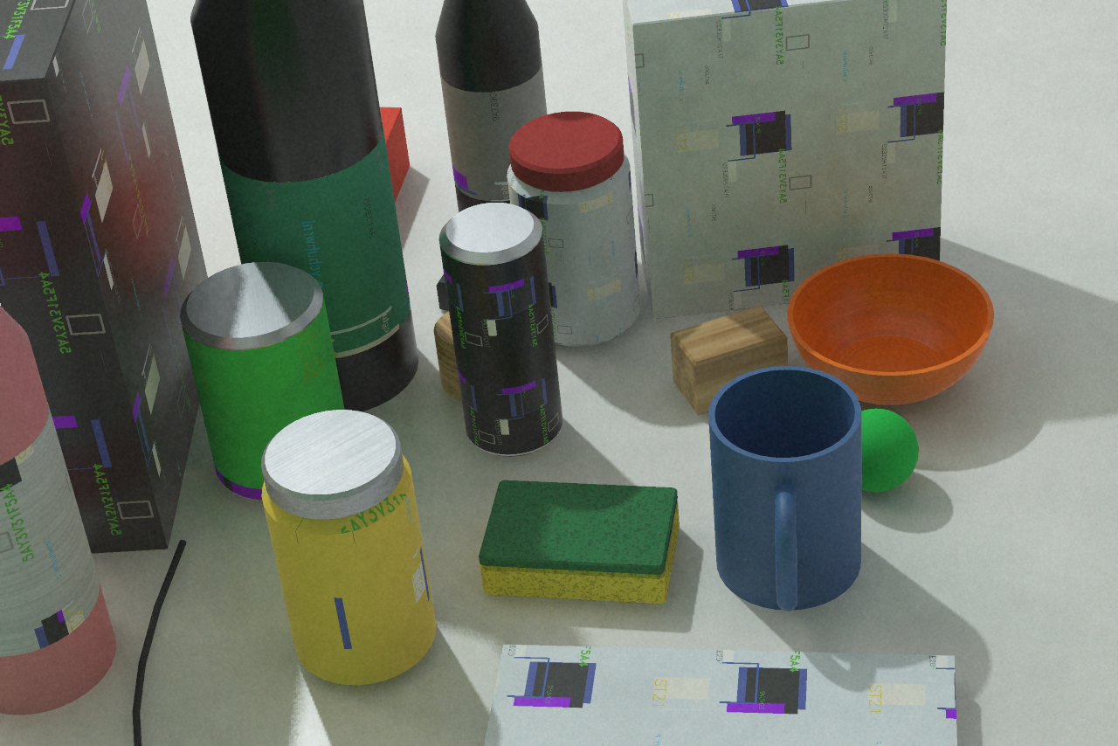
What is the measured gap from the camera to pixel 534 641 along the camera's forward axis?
3.517ft

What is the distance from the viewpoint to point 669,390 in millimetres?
1218

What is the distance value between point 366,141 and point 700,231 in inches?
8.15

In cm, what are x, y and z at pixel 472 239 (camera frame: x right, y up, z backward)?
(-4.3, 6.7, -111.2)

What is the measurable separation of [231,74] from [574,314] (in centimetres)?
24.9

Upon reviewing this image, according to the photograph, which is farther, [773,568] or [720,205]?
[720,205]

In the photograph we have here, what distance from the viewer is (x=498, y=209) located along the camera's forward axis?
3.715ft

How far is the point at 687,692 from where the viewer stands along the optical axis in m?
1.011

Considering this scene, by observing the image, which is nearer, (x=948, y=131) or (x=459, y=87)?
(x=459, y=87)

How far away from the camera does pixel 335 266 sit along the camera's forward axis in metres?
1.165

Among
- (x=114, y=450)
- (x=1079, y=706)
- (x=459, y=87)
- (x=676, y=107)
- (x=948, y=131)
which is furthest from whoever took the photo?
(x=948, y=131)

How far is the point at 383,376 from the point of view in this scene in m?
1.221

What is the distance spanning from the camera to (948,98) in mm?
1435

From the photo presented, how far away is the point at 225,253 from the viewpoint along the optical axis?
136.2cm

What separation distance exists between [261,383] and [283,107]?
0.140 metres

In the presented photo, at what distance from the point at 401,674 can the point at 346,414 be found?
0.436ft

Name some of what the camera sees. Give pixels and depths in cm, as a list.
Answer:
- ball (886,450): 110.9 cm
- mug (786,502): 101.2 cm

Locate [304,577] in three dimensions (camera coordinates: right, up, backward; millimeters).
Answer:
(-117, -94, -1013)
